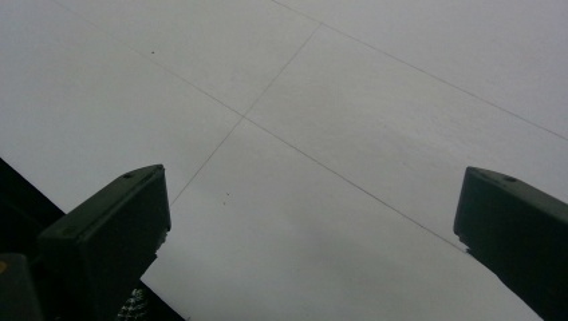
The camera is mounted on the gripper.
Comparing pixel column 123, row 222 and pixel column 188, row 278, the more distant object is pixel column 188, row 278.
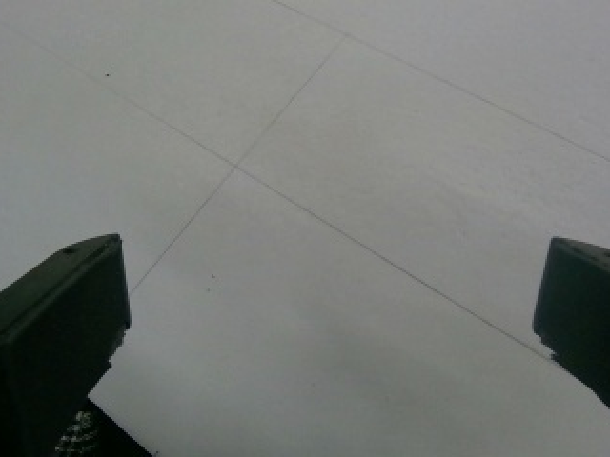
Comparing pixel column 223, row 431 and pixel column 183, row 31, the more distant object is pixel column 183, row 31.
